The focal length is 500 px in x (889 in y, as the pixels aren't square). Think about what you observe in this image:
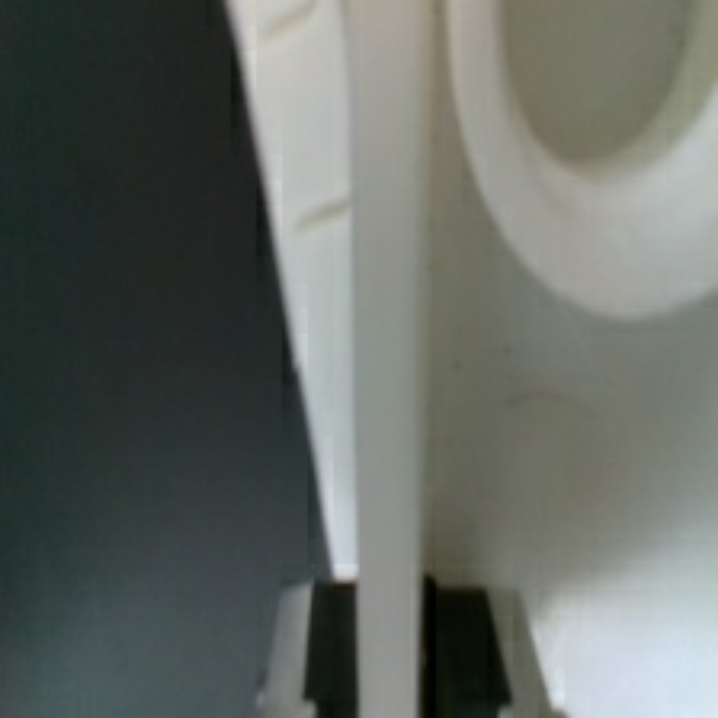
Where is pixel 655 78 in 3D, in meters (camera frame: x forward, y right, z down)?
(0.068, 0.039, -0.021)

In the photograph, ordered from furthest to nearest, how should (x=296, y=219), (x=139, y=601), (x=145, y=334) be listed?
(x=139, y=601) > (x=145, y=334) > (x=296, y=219)

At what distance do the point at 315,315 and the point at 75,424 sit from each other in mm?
119

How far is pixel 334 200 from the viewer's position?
3.51 inches

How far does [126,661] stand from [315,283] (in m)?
0.138

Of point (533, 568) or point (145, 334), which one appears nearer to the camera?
point (533, 568)

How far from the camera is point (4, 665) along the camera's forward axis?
0.716 feet

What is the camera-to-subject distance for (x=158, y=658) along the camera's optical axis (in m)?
0.176

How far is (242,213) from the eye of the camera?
132mm

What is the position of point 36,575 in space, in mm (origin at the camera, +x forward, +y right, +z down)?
(197, -127, 48)

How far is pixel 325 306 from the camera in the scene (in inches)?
3.69

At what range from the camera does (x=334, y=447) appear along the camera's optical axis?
9.2cm

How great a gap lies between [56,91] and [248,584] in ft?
0.327

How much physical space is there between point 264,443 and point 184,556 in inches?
1.66

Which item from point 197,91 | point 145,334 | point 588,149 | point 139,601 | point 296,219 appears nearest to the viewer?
point 588,149

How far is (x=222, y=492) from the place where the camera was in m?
0.151

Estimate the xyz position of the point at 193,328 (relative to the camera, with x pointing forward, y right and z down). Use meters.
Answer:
(0.145, -0.049, -0.004)

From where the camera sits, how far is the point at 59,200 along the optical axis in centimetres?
15.6

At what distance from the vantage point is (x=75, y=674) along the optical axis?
198mm

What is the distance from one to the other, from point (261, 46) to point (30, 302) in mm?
126

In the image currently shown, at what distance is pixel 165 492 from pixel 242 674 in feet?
0.134

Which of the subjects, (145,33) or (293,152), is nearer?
(293,152)
